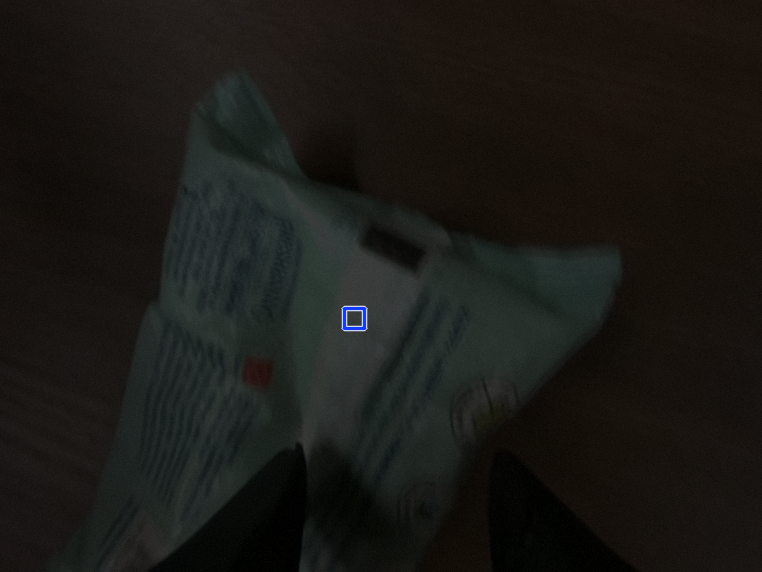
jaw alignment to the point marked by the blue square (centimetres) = left: 0.7 and up: 2.7
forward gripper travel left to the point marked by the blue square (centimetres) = 1.0
